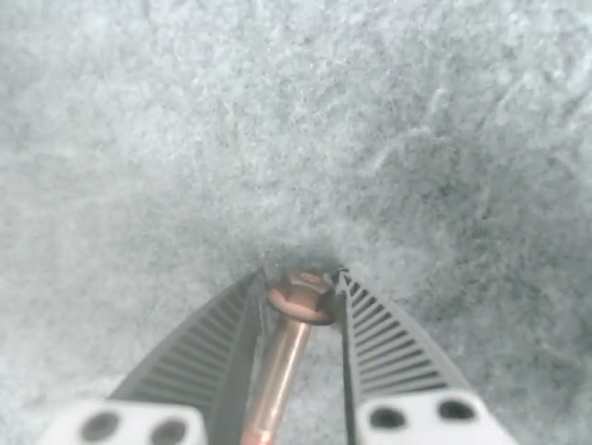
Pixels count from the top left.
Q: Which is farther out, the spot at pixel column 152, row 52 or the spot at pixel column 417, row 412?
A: The spot at pixel column 152, row 52
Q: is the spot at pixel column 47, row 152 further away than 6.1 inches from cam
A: No
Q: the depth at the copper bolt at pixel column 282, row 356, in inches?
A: 4.6 inches
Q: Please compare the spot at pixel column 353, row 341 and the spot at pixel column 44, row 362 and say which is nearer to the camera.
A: The spot at pixel column 353, row 341
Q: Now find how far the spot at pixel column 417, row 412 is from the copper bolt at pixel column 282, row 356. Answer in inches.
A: 2.0 inches
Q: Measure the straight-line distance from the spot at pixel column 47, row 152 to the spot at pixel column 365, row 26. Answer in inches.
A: 3.7 inches
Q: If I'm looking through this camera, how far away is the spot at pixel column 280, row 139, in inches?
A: 4.7 inches
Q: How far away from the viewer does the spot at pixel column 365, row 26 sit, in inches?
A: 4.5 inches
